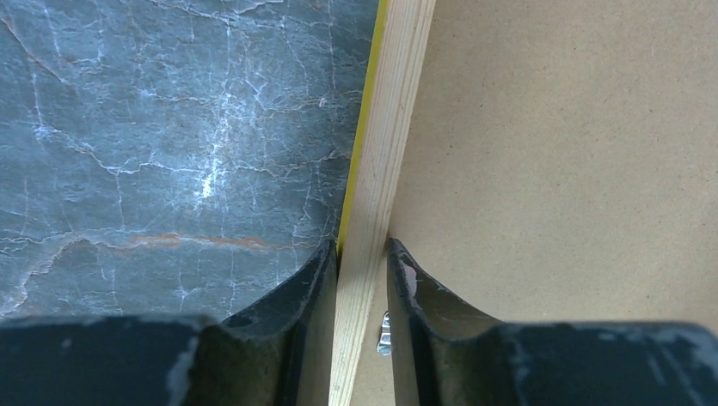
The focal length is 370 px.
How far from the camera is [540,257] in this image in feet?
0.557

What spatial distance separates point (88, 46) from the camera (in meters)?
0.126

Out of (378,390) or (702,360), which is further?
(378,390)

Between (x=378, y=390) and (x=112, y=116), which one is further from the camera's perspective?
(x=378, y=390)

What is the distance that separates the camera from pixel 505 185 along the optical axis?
157mm

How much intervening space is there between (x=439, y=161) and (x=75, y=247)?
5.84 inches

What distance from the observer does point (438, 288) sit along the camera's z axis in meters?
0.094

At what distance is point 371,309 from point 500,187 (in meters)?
0.079

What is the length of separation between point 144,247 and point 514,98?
15.9 centimetres

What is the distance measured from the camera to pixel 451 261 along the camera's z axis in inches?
6.51

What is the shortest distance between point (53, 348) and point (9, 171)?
0.145m

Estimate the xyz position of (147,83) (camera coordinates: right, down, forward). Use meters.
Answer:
(-0.074, -0.042, 0.131)

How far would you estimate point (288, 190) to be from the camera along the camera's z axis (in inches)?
5.88

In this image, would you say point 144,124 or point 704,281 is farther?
point 704,281

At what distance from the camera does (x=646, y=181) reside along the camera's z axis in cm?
16.3

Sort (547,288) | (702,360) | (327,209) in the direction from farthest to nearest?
1. (547,288)
2. (327,209)
3. (702,360)

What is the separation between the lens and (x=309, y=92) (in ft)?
0.453

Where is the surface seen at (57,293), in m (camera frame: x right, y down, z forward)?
(-0.123, 0.037, 0.153)

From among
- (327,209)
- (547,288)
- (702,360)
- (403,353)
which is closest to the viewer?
(702,360)

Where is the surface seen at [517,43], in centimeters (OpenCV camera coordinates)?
(6.0, -6.0, 13.8)

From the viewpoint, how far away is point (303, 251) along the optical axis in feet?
0.520

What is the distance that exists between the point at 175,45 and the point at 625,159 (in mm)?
186
